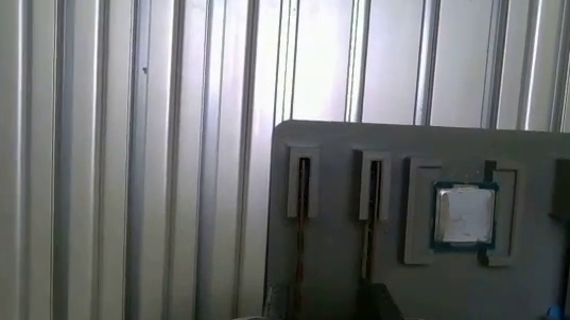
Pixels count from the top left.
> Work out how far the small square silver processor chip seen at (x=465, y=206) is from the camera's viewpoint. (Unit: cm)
approx. 22.2 centimetres
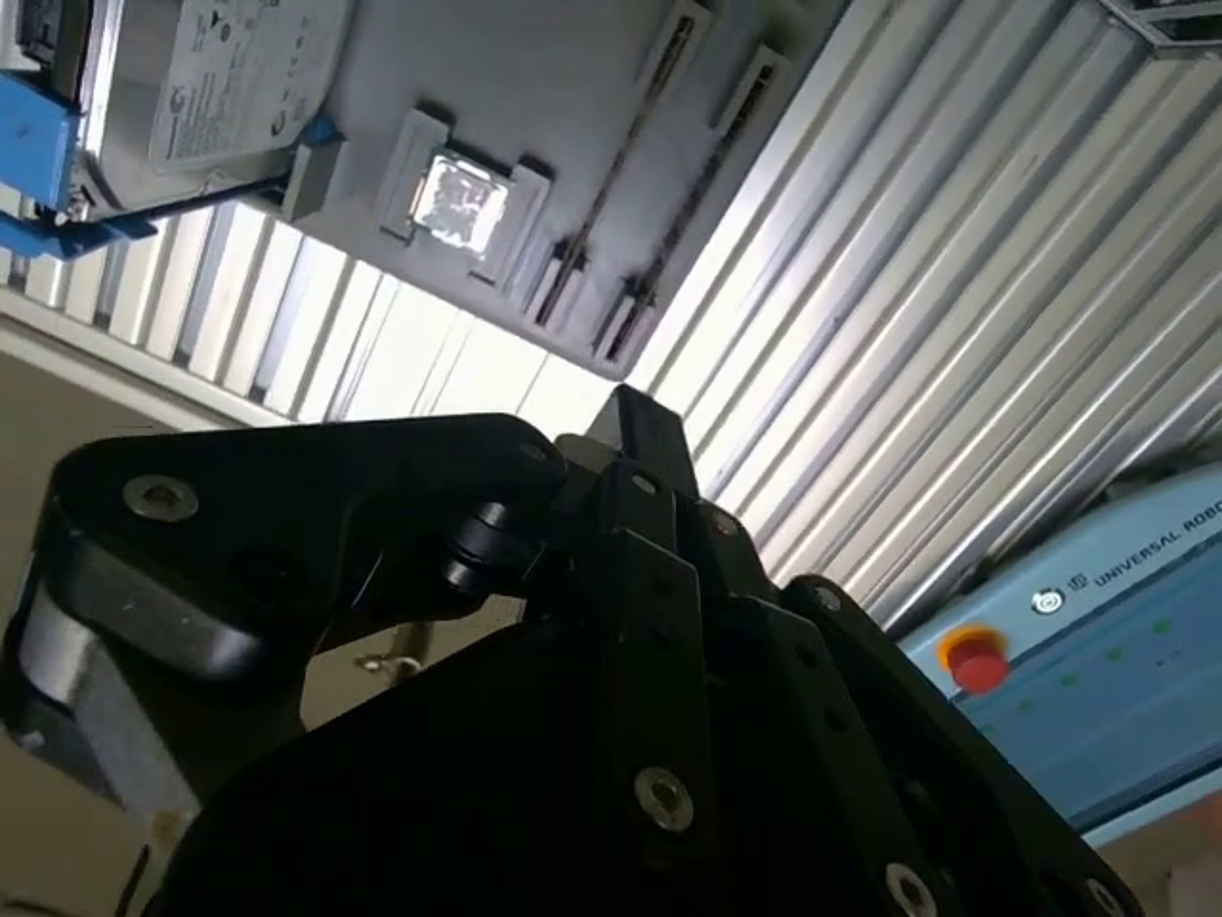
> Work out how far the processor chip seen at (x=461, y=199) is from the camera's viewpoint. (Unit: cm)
approx. 32.3 centimetres
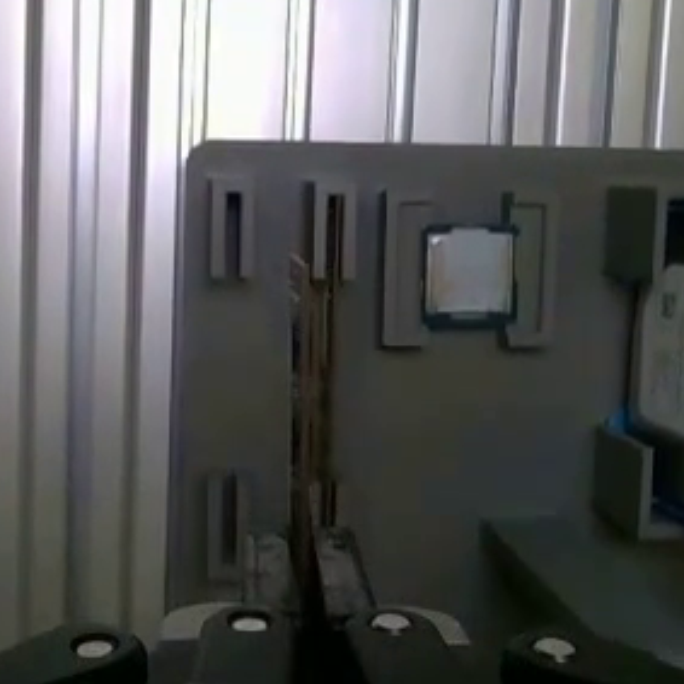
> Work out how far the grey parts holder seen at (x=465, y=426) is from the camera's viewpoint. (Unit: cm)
approx. 36.4 centimetres
